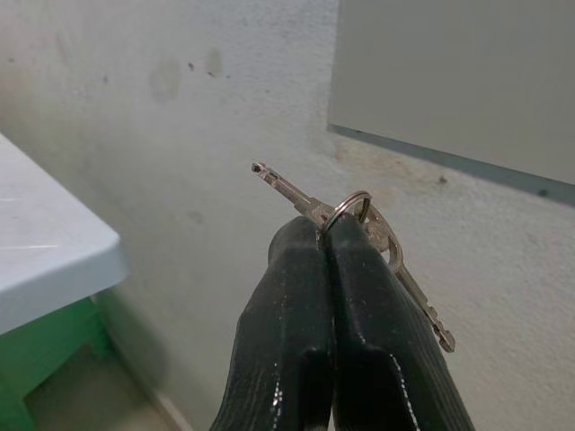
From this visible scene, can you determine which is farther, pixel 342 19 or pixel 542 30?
pixel 342 19

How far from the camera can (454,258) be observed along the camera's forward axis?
9.25 inches

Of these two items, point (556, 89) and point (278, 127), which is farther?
point (278, 127)

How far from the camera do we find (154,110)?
467mm

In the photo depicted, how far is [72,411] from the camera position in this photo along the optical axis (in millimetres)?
899

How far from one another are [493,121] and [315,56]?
0.13 meters

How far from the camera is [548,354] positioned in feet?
0.69

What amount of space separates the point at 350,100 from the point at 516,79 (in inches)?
3.98

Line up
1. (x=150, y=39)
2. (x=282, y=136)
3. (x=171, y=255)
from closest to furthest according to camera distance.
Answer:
(x=282, y=136) < (x=150, y=39) < (x=171, y=255)

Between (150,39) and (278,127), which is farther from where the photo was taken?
(150,39)

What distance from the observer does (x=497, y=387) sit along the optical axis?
24.0 cm

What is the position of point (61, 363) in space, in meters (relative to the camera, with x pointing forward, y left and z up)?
(0.882, 0.547, -0.377)

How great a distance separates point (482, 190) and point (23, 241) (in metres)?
0.38

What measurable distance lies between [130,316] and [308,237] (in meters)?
0.88

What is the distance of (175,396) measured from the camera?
2.639ft

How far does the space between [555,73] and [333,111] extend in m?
0.13

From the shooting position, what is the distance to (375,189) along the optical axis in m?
0.26

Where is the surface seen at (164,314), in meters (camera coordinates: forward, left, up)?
(0.684, 0.229, -0.200)

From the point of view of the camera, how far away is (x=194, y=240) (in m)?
0.49

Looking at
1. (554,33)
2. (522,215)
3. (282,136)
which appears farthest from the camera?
(282,136)

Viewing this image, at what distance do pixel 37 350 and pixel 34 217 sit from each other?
0.62m

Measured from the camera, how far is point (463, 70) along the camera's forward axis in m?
0.20

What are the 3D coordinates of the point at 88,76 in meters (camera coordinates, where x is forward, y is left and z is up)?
(0.611, 0.332, 0.219)
